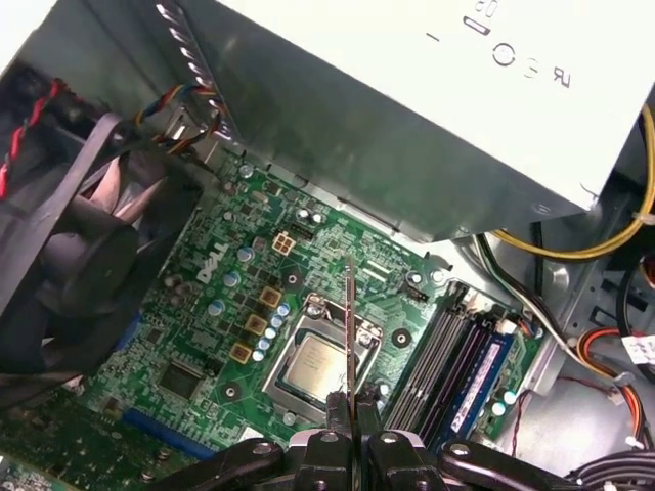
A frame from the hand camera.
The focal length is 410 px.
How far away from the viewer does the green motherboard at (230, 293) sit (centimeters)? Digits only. 24.1
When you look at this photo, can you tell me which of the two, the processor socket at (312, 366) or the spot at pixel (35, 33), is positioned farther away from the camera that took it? processor socket at (312, 366)
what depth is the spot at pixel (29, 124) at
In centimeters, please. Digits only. 9.5
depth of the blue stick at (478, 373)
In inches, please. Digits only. 9.0
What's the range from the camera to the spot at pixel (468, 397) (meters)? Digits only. 0.226
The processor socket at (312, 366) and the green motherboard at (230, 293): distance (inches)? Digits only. 2.5
